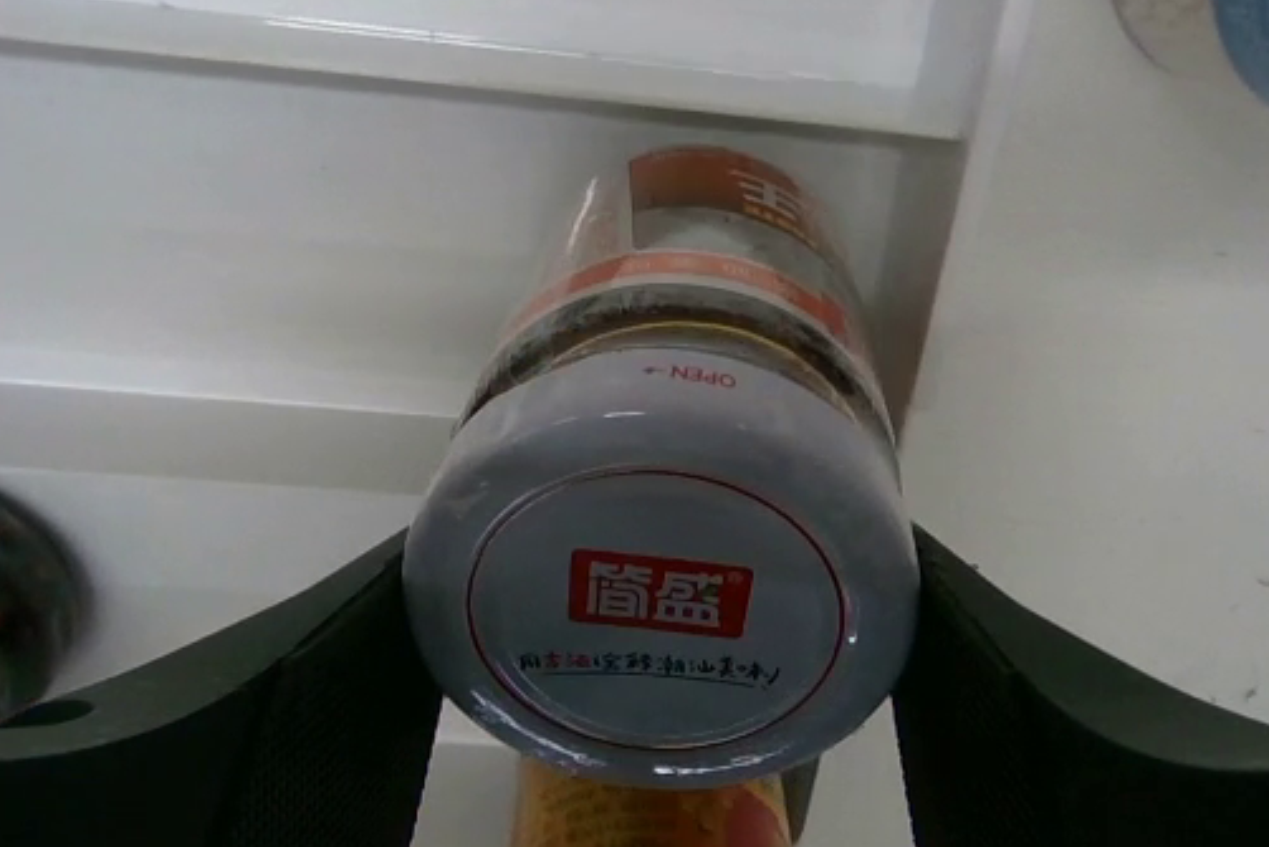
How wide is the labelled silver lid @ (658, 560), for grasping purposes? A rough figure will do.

6 centimeters

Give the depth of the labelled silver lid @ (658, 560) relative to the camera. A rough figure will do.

11 centimeters

